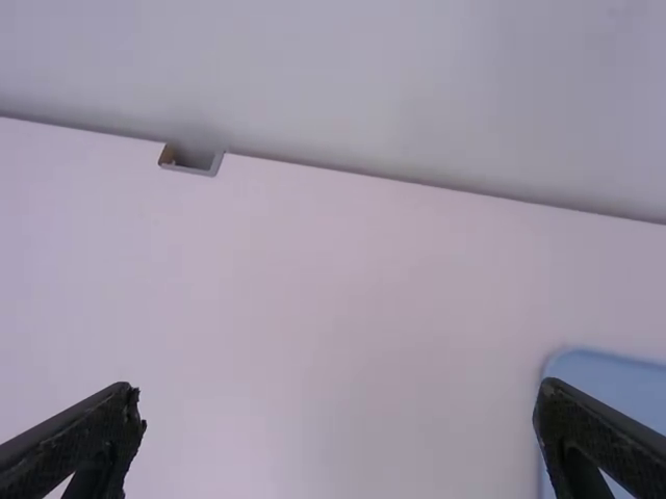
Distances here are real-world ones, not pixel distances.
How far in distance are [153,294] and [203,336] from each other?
6.3 cm

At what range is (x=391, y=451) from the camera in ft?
1.042

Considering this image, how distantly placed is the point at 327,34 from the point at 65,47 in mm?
255

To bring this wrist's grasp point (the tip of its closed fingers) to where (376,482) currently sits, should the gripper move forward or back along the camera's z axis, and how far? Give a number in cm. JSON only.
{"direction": "forward", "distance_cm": 21.4}

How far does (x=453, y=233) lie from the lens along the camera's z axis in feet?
1.299

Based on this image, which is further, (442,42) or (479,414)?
(479,414)

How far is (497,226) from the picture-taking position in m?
0.400

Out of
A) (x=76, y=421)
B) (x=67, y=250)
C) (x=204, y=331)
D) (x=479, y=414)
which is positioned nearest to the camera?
(x=76, y=421)

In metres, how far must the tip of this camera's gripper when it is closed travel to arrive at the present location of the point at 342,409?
0.252

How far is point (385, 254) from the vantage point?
1.269ft

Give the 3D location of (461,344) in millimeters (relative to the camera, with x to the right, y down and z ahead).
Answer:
(110, 78, 352)

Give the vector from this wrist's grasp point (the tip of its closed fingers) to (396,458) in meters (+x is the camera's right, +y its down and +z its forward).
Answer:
(0.048, 0.124, 0.221)

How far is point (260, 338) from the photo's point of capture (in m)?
0.353

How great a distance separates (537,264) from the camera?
15.08 inches

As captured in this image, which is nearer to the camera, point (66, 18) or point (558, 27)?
point (558, 27)

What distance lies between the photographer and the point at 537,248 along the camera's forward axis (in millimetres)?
390

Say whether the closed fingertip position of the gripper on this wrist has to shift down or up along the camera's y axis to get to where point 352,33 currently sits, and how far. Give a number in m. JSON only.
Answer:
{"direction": "up", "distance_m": 0.202}

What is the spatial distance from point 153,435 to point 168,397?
29mm

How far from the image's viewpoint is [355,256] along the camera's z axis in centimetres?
38.5

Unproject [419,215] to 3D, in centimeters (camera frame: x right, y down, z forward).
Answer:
(8.5, -3.8, 40.4)

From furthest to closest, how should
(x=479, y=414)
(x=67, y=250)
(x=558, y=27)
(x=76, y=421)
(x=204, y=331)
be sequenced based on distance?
1. (x=67, y=250)
2. (x=204, y=331)
3. (x=479, y=414)
4. (x=558, y=27)
5. (x=76, y=421)

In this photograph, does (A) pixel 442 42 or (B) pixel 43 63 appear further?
(B) pixel 43 63

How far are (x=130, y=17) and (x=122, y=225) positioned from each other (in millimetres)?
183

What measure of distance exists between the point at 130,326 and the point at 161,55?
0.799 ft

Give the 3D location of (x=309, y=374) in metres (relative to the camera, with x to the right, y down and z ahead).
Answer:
(-0.021, 0.101, 0.341)

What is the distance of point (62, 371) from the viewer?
1.116 ft

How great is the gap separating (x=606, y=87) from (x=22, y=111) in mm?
601
